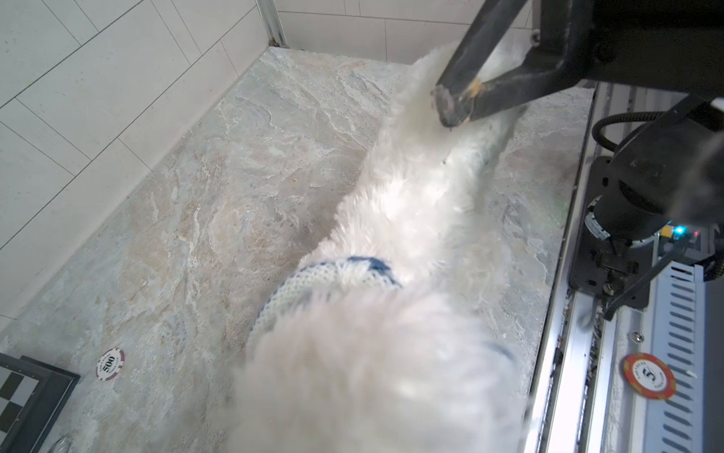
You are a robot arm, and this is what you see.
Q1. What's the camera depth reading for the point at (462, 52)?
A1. 96 millimetres

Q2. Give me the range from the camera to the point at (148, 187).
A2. 541 millimetres

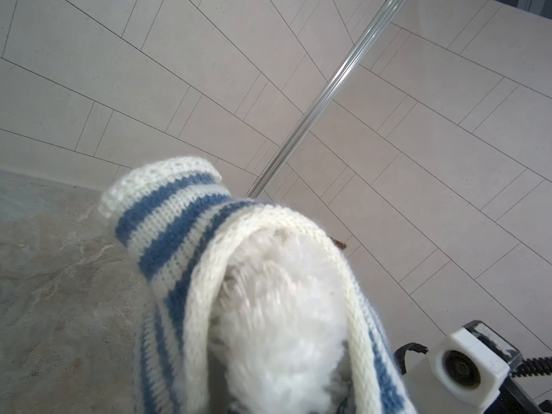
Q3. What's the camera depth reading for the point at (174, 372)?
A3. 73 millimetres

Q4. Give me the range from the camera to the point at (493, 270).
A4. 582 millimetres

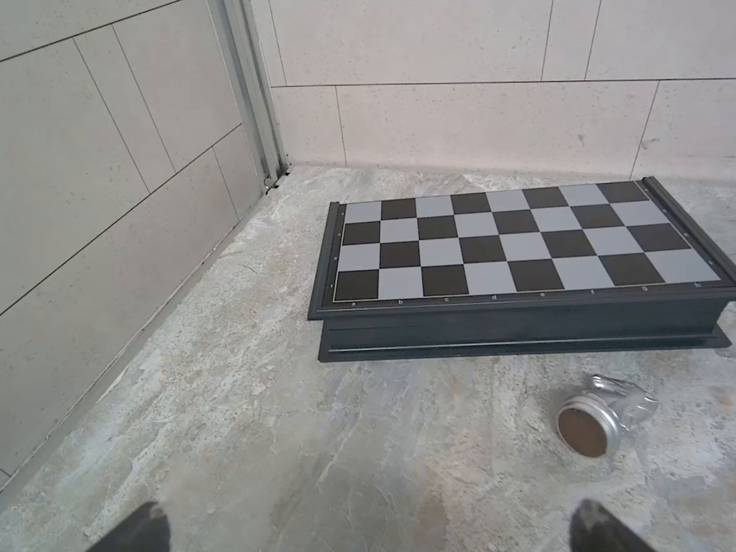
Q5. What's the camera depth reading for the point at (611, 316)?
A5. 244 millimetres

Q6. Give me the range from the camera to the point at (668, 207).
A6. 288 millimetres

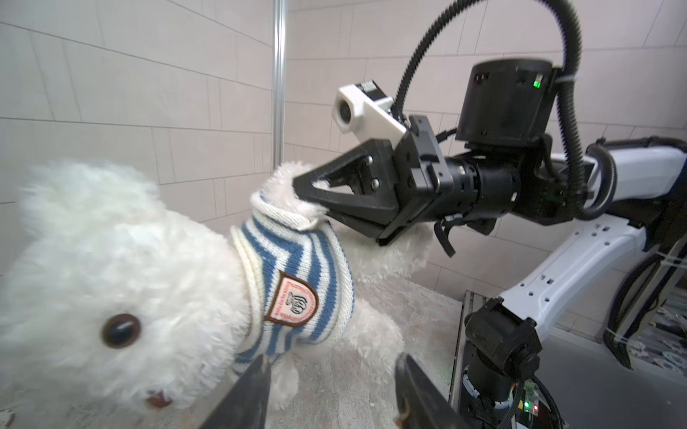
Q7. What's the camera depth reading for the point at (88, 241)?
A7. 116 millimetres

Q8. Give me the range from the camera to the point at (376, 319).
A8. 222 millimetres

